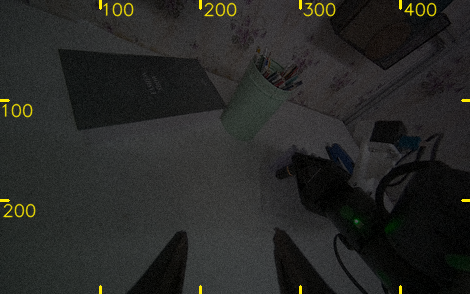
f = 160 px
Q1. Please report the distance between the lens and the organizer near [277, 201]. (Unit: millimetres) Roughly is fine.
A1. 362 mm

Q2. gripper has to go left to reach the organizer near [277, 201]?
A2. No

